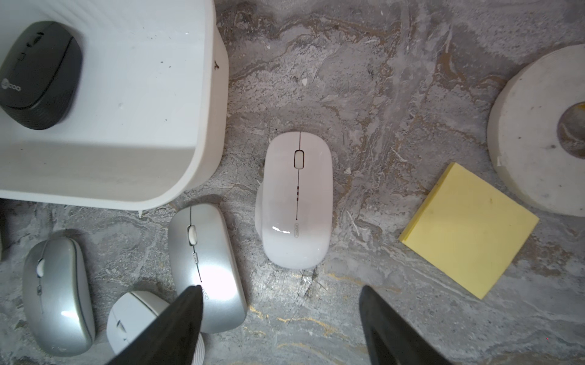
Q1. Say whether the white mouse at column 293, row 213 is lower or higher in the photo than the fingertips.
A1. The white mouse at column 293, row 213 is higher in the photo.

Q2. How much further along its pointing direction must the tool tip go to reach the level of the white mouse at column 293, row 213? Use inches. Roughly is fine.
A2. 3 in in the pointing direction.

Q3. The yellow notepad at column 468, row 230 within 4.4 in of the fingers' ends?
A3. No.

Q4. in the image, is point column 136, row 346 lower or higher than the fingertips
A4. In the image, point column 136, row 346 appears lower than the fingertips.

